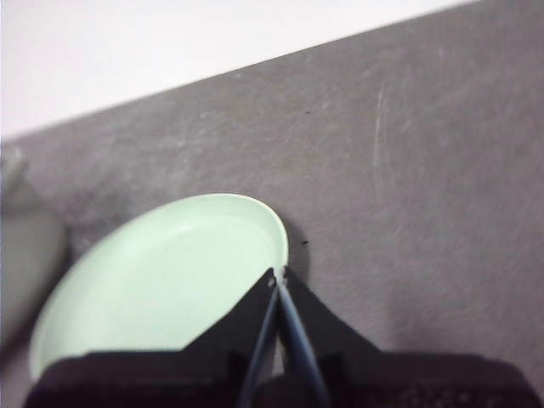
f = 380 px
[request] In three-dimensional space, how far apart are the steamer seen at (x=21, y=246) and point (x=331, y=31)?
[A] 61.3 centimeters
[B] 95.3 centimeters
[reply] A
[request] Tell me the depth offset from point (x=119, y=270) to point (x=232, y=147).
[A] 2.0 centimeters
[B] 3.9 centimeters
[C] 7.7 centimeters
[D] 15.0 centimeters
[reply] D
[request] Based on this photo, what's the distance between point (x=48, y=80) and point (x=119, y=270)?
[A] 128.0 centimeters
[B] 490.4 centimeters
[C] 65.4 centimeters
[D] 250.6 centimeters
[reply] C
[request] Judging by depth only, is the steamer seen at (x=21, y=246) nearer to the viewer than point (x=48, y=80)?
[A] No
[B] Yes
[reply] B
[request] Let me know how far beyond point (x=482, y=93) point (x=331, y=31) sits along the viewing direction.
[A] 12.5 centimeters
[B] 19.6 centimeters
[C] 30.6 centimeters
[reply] C
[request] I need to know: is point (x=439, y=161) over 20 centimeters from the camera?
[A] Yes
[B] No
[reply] A
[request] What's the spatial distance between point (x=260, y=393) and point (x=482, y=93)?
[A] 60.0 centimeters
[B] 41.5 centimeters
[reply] B
